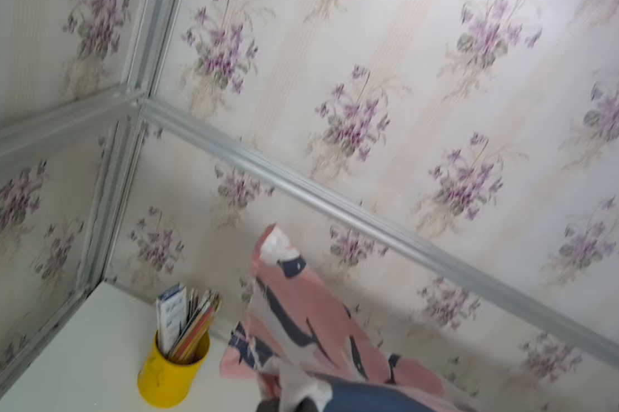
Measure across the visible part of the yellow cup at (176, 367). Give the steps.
True span ≈ 7.9 cm
Edge pixels: (148, 356), (194, 375)
Span in pixels = sqrt((194 - 148)^2 + (375 - 356)^2) = 50 px
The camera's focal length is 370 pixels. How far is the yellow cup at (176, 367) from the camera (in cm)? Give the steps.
Depth = focal length * true span / span in pixels = 370 * 7.9 / 50 = 58.5 cm
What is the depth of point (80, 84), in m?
0.477
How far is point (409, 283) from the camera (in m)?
0.717
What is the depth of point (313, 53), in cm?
56.1
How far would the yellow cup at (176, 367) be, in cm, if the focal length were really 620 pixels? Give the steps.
Depth = focal length * true span / span in pixels = 620 * 7.9 / 50 = 98.0 cm
